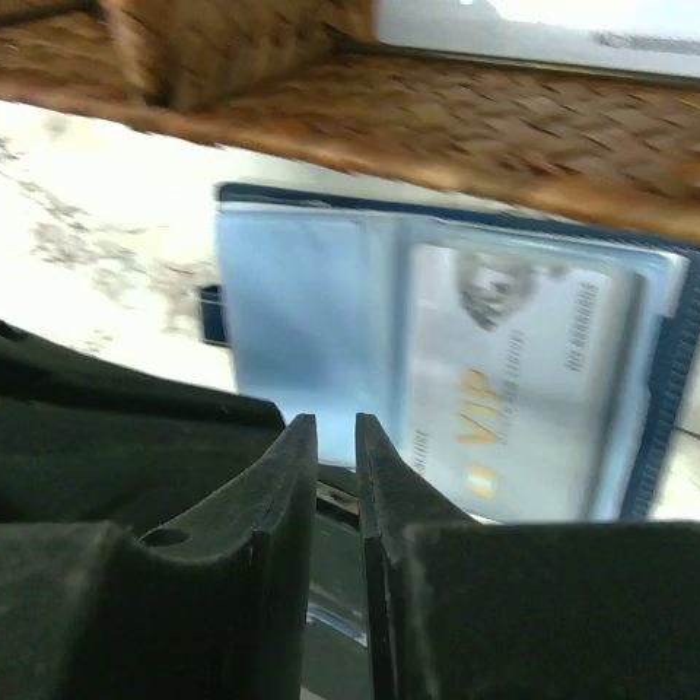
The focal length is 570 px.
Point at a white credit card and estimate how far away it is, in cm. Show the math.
Position in the image: (516, 334)
Edges: (407, 379), (614, 391)
Size in pixels = sqrt((614 - 407)**2 + (391 - 379)**2) = 207 px
Actual size ~ 6.1 cm
Distance = focal length * actual size / size in pixels = 570 * 6.1 / 207 = 16.8 cm
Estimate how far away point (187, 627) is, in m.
0.048
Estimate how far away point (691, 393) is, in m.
0.154
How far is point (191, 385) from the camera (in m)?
0.167
